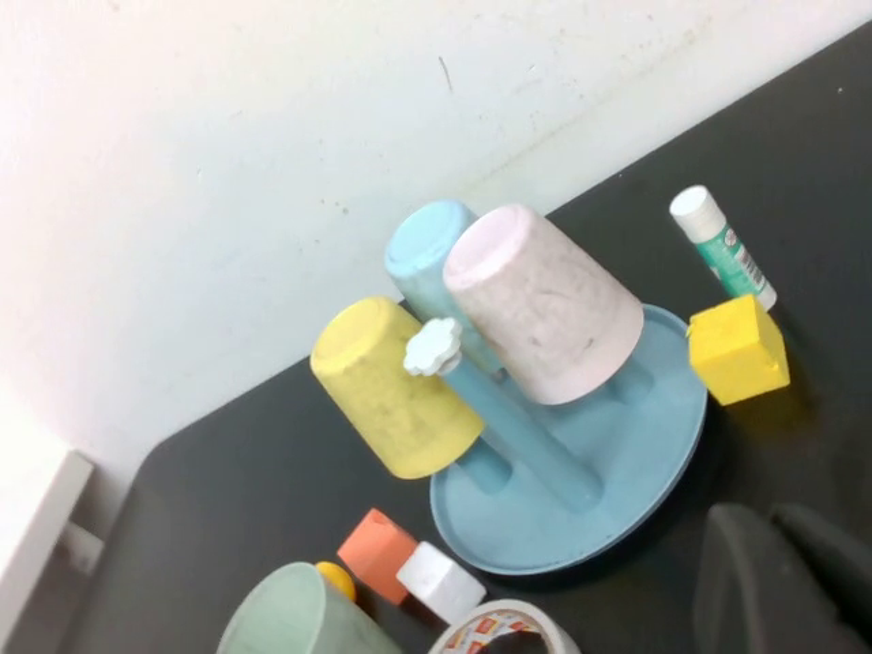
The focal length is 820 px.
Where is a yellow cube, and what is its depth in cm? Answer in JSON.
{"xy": [737, 344], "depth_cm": 37.1}
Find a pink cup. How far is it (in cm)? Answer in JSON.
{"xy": [555, 316], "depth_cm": 36.1}
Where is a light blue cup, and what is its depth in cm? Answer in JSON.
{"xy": [423, 241], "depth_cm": 41.3}
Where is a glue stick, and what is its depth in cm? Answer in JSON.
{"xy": [695, 210], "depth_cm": 38.6}
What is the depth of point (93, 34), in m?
0.534
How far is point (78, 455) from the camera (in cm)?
81.0
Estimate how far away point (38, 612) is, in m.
0.782
